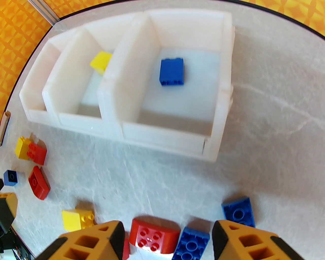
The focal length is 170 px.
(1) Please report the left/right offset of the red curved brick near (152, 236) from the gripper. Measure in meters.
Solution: 0.016 m to the left
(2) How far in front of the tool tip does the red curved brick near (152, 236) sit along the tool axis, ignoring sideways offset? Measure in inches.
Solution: 1.8 in
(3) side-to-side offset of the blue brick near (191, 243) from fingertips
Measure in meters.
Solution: 0.029 m to the right
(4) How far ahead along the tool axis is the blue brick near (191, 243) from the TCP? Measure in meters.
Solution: 0.035 m
